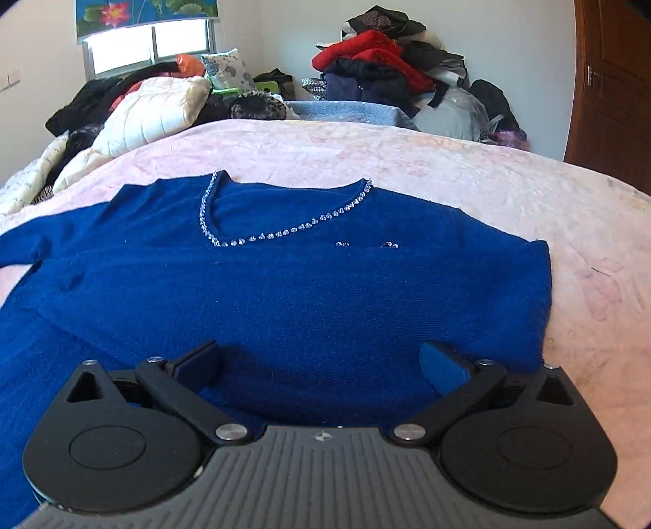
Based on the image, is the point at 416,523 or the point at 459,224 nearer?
the point at 416,523

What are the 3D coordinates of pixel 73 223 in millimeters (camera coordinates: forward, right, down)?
(298, -329, -64)

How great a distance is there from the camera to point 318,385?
130 mm

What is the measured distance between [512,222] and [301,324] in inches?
8.53

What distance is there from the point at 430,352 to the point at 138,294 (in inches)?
7.37

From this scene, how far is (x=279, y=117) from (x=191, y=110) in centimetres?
22.7

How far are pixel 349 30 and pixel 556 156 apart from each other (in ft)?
5.34

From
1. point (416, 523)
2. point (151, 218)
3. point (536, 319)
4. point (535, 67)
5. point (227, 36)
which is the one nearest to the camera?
point (416, 523)

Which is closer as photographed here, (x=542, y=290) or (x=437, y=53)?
(x=542, y=290)

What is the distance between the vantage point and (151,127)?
588 mm

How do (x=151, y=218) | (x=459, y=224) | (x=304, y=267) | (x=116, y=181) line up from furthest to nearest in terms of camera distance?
1. (x=116, y=181)
2. (x=151, y=218)
3. (x=459, y=224)
4. (x=304, y=267)

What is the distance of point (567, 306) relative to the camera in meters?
0.15

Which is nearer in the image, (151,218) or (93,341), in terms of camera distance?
(93,341)

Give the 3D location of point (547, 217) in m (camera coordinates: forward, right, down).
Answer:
(0.243, 0.230, -0.056)

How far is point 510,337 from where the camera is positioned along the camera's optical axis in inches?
5.20

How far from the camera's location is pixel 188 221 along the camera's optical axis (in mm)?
258

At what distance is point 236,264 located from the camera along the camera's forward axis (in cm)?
20.4

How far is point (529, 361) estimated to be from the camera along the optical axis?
0.381 ft

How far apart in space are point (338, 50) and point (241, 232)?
1.69m

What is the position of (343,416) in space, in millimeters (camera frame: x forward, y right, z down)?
(117, 9, 61)

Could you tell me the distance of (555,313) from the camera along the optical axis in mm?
150

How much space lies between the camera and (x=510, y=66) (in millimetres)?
1345

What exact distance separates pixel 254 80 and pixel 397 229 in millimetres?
2650
